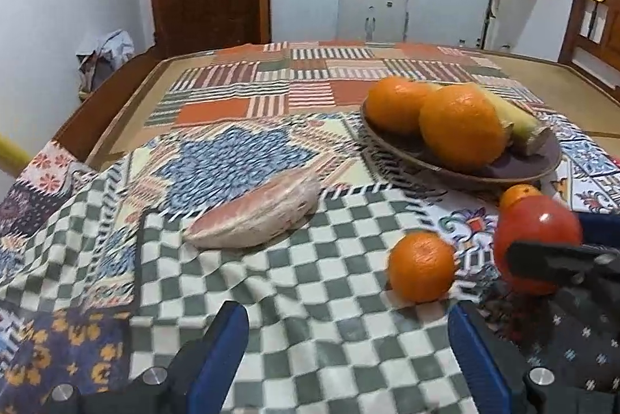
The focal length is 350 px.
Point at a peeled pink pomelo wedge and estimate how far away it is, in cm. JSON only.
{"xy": [250, 220], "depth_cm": 20.4}
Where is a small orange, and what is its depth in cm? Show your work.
Pixel: (420, 263)
Edges: (421, 231), (421, 302)
Apparent size = 302 - 231 = 71 px
Real size: about 3.7 cm
Depth = focal length * real size / apparent size = 350 * 3.7 / 71 = 18.2 cm
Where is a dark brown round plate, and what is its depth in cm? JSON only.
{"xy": [511, 169], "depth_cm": 27.2}
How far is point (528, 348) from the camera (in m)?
0.160
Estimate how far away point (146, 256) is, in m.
0.194
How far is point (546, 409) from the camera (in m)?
0.058
